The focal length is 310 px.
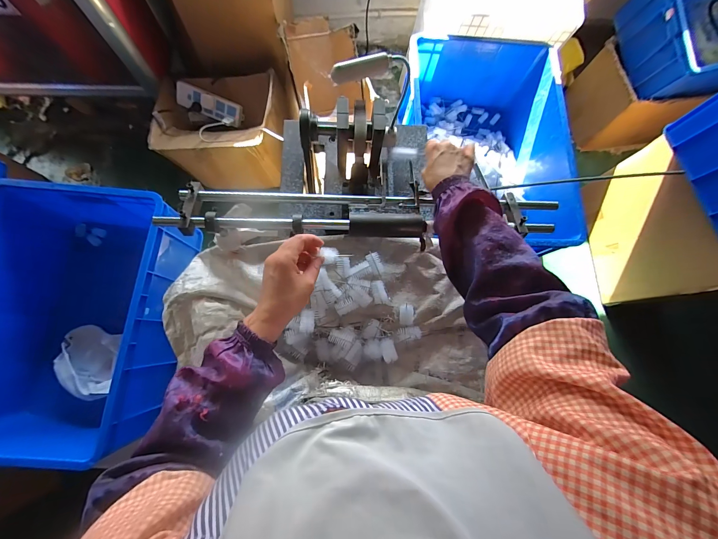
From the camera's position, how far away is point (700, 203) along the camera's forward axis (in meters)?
0.839

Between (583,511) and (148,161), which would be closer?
(583,511)

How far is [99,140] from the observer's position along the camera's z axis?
131.9cm

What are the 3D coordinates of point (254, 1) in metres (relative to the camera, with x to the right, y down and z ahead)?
(-0.317, -0.812, 0.925)

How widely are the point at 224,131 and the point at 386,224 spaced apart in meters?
0.969

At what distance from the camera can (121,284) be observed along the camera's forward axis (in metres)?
0.992

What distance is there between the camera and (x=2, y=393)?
0.800 meters

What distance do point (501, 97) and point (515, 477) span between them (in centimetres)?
112.2

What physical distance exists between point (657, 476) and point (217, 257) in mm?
624

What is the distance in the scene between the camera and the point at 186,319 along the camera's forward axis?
599 millimetres

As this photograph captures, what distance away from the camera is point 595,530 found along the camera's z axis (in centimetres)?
17.5

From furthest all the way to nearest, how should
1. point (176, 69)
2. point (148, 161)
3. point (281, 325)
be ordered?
point (148, 161) → point (176, 69) → point (281, 325)

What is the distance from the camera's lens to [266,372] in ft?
1.168

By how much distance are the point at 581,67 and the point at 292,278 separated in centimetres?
158.5

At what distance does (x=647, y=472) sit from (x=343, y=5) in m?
1.680

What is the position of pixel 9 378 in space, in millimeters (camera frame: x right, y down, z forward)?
(-930, 291, 812)

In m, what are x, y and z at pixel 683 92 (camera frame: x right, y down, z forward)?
(1.067, -0.583, 1.004)

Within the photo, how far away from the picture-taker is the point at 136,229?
1.003 m

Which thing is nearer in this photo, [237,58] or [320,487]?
[320,487]

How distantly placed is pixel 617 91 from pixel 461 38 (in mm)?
708

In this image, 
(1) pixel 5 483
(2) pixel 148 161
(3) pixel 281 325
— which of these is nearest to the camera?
(3) pixel 281 325

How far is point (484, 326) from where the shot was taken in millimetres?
382
